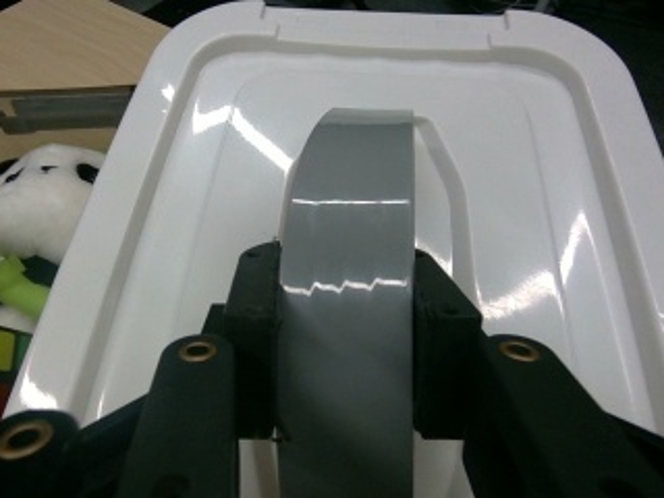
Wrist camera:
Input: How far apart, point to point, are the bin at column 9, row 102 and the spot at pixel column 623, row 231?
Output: It comes to 32.2 centimeters.
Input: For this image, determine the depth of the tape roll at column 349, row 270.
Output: I'd estimate 7.9 centimeters.
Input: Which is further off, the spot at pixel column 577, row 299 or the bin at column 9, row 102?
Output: The bin at column 9, row 102 is further away.
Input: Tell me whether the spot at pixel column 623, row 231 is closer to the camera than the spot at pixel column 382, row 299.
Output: No.
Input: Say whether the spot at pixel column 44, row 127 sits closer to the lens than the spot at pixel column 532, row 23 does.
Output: No.
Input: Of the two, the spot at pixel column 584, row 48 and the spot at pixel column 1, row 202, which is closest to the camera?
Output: The spot at pixel column 584, row 48 is nearer the lens.
